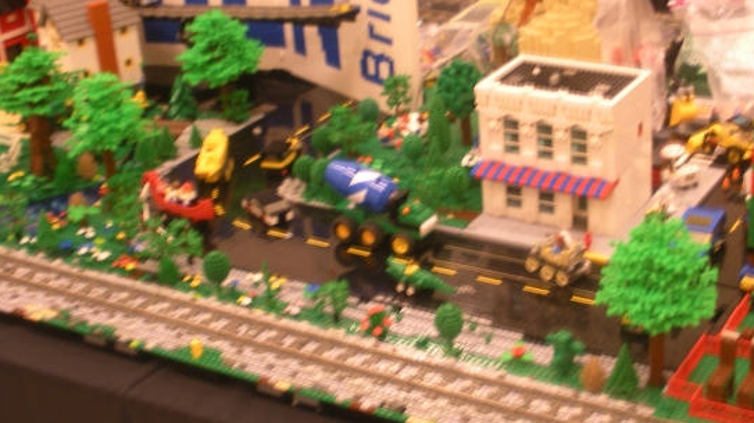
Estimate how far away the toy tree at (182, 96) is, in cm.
218.9
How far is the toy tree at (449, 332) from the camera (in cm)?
147.3
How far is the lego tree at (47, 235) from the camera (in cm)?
173.7
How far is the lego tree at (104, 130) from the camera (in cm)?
195.4
